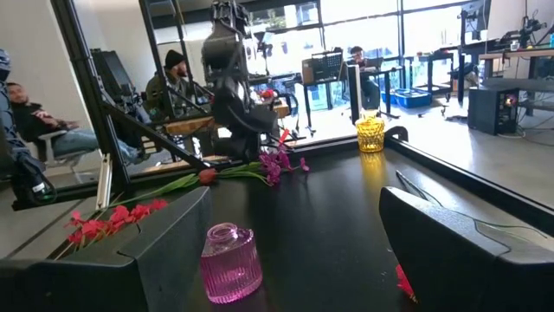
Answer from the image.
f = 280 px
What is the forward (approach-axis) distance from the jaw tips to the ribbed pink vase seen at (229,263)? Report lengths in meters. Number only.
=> 0.151
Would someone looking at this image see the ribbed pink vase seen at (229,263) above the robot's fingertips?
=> no
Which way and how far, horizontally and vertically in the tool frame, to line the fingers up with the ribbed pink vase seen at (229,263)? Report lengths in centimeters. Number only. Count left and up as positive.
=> 6.1, -16.5
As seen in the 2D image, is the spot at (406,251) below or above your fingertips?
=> below
